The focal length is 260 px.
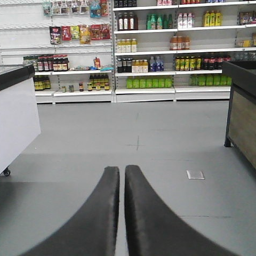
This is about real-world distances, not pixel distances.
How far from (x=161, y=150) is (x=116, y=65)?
199.9 cm

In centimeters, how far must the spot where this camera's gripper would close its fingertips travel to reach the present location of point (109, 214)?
4.3

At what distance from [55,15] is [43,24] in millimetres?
240

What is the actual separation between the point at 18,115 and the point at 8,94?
0.551ft

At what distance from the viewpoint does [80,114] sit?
134.72 inches

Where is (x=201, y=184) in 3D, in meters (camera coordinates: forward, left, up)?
(1.834, -0.497, -0.383)

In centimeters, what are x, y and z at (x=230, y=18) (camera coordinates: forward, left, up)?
(377.8, -145.0, 157.1)

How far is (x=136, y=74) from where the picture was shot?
3826 millimetres

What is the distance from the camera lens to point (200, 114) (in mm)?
3259

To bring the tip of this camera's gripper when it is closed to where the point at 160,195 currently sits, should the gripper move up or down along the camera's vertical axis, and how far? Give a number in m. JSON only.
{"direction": "down", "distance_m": 0.410}

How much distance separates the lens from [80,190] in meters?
1.79

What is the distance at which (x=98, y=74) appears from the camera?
407.6cm

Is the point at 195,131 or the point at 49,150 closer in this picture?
the point at 49,150

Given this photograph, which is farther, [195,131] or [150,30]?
[150,30]

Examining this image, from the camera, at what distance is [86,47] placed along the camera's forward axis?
13.157 ft

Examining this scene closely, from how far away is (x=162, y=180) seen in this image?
1890mm

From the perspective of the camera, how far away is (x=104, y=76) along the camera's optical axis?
4076 millimetres

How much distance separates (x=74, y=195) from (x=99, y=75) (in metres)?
2.66

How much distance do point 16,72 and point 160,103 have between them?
2507 mm

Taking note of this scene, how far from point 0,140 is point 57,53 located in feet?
9.71

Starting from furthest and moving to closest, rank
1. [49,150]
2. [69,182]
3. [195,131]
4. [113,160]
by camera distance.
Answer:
[195,131]
[49,150]
[113,160]
[69,182]

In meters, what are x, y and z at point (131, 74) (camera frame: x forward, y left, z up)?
(3.839, -0.056, 0.779)

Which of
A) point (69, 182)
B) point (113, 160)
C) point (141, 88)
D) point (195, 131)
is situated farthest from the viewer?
point (141, 88)

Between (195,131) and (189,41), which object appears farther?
(189,41)

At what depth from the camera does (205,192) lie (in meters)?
1.75

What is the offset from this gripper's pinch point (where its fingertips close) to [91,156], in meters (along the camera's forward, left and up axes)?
(2.154, 0.308, -0.220)

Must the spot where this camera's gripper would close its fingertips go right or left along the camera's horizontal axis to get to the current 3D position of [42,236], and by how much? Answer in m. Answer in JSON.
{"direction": "left", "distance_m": 0.447}
